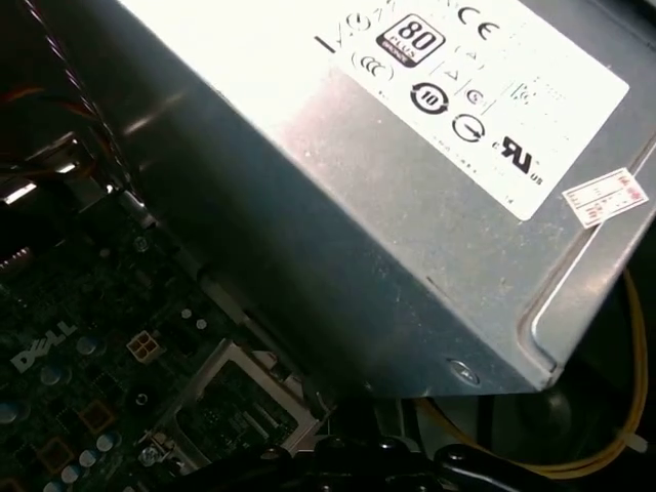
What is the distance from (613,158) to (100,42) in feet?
0.34

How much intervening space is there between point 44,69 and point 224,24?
0.296 feet

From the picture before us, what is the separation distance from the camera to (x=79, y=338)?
0.572 feet

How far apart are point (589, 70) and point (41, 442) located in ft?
0.69

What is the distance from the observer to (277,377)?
0.18m

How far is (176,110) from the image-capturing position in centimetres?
8.2

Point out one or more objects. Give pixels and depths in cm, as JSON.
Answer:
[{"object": "grey power-supply box", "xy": [411, 204], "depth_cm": 6.1}]

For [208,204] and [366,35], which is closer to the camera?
[366,35]

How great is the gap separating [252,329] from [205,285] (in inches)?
1.23

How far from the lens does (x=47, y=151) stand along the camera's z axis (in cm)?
16.1

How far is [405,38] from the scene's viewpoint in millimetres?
73

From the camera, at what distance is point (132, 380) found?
0.17m

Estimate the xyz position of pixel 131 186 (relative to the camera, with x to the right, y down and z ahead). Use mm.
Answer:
(-94, -32, 195)

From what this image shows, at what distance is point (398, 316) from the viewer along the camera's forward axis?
7.1cm

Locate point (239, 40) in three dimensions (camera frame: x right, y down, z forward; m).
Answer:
(-0.014, -0.035, 0.067)

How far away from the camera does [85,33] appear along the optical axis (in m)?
0.09

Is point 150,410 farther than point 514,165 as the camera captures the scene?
Yes

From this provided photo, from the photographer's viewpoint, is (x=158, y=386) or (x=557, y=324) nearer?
(x=557, y=324)
